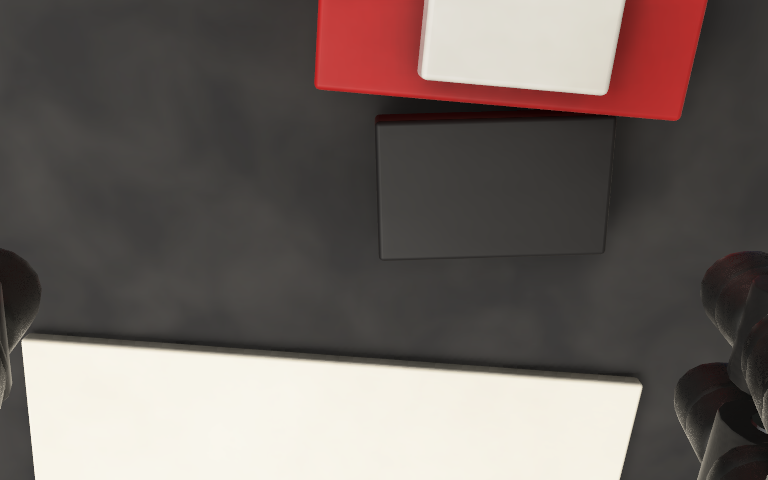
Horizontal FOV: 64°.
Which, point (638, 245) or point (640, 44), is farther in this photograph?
point (638, 245)

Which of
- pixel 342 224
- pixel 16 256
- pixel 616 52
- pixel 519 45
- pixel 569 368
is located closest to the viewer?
pixel 16 256

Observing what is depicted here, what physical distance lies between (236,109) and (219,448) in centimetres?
15.7

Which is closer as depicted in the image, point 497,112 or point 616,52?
point 616,52

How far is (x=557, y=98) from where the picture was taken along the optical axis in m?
0.215

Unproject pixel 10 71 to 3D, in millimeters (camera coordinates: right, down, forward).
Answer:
(-147, -66, 244)

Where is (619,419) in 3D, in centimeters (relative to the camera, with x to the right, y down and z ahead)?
(10.9, 8.3, 28.7)

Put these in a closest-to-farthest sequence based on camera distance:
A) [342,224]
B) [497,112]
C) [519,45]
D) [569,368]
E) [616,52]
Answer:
[519,45] < [616,52] < [497,112] < [342,224] < [569,368]

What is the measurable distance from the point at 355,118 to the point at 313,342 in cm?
10.3

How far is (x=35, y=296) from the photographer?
0.145 m

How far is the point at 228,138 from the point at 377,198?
0.224 feet

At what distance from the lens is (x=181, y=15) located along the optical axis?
238mm

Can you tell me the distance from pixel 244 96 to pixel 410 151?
0.238 feet

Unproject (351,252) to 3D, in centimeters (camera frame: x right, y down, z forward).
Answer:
(-1.4, 0.5, 26.9)

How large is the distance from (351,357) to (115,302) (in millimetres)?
108

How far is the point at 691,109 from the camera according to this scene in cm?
25.1

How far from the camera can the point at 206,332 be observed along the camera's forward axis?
27.9cm

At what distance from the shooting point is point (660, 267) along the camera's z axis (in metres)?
0.272

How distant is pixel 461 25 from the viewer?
0.618ft

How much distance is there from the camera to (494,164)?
232mm

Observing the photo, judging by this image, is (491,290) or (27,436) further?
(27,436)

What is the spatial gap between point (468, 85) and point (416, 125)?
2.5 cm

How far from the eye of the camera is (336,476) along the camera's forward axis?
0.967 ft
